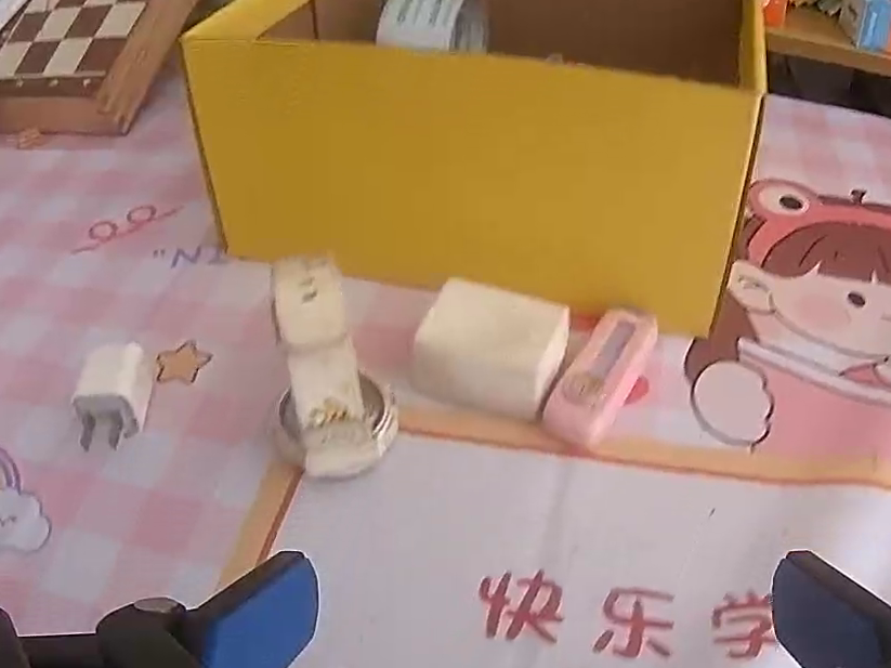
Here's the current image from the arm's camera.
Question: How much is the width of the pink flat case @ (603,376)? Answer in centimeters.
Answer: Best guess: 2.6 cm.

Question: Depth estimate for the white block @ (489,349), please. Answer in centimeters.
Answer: Estimated at 29.8 cm.

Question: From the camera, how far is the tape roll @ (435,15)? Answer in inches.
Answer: Roughly 16.3 in from the viewpoint.

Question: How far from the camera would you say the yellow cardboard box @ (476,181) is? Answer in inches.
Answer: Its depth is about 12.4 in.

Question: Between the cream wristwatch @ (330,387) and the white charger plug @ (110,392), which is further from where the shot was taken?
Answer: Probably the white charger plug.

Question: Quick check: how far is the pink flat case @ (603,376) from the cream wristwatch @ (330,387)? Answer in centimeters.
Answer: Looks like 11.2 cm.

